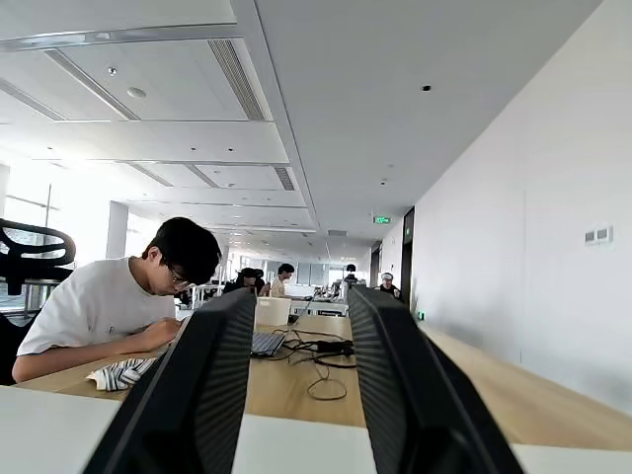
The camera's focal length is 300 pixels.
* **the spot at pixel column 83, row 367 distance from lens:** 62.5 centimeters
* **the spot at pixel column 170, row 326 depth (from camera):** 79.0 centimeters
* **the spot at pixel column 608, row 247 vs the spot at pixel column 70, row 276 closest:** the spot at pixel column 70, row 276
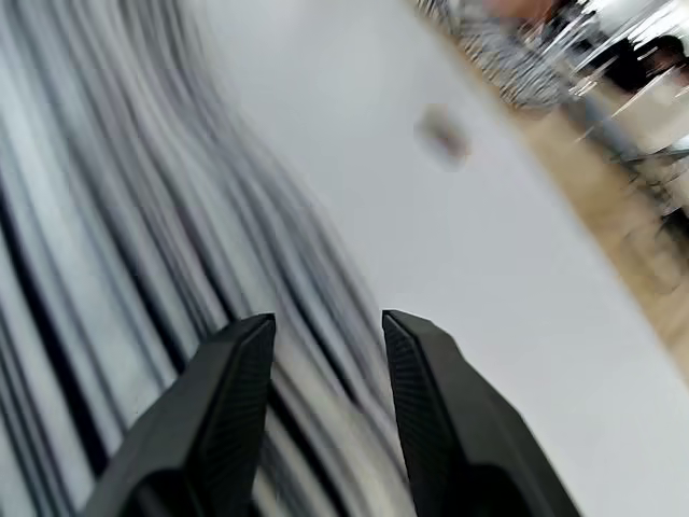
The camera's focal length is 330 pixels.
* **the spot at pixel column 82, row 278 distance from lens:** 8.6 centimeters
* **the spot at pixel column 268, row 485 depth (from camera):** 8.8 centimeters
